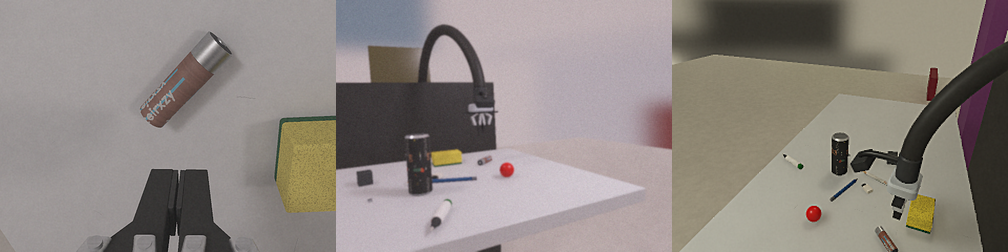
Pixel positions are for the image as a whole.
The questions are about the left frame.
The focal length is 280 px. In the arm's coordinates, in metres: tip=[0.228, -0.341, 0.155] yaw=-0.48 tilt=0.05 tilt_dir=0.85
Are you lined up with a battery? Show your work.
Battery: at (186, 79)
Where the gripper would land: (188, 98)
Gap right in the picture ≈ -0.001 m
Gap up in the picture ≈ 0.022 m
Picture right, in the arm's axes = (cos(yaw), sin(yaw)) = (cos(-0.48), sin(-0.48)) = (0.887, -0.462)
Picture up, in the arm's axes = (-sin(yaw), cos(yaw)) = (0.462, 0.887)
Move = gap right × picture right + gap up × picture up = -0.001 × (0.887, -0.462) + 0.022 × (0.462, 0.887) = (0.009, 0.020) m
Goal = tip + move = (0.228, -0.341) + (0.009, 0.020) = (0.237, -0.321) m
Length of the move = √(0.009² + 0.020²) = 0.022 m
Lined up (within 0.02 m)? 0.022 ≥ 0.02, so no
